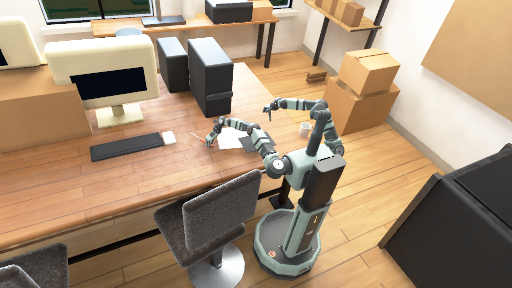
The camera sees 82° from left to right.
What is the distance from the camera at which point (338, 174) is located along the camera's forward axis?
1.630 metres

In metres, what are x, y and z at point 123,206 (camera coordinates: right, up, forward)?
(-0.766, -0.361, 1.720)

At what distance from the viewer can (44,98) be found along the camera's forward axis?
1799mm

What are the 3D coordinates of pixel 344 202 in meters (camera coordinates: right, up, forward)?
(0.864, -0.571, 2.906)

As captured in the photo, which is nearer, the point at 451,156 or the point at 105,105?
the point at 105,105

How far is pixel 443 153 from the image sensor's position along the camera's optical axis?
10.968ft

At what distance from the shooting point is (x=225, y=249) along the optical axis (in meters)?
2.379

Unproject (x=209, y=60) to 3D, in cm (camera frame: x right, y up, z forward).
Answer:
(-33.2, 59.7, 212.7)

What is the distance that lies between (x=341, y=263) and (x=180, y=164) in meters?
1.542

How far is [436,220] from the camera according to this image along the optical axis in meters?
2.043

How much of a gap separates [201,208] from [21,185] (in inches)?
45.84

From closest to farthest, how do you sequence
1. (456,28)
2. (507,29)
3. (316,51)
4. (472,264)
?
(472,264)
(507,29)
(456,28)
(316,51)

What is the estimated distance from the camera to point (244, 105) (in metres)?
2.556

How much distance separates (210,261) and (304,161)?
1150 mm

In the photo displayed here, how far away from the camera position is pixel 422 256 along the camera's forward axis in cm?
222.2

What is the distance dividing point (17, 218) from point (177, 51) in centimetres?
155.3

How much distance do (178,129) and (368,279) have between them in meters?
1.905

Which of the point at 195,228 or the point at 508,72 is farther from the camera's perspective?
the point at 508,72

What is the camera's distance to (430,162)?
136.54 inches

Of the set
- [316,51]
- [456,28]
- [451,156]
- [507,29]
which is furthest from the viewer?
[316,51]

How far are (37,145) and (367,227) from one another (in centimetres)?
269.3

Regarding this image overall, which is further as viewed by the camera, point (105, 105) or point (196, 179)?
point (105, 105)

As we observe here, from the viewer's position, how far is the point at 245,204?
167.3cm
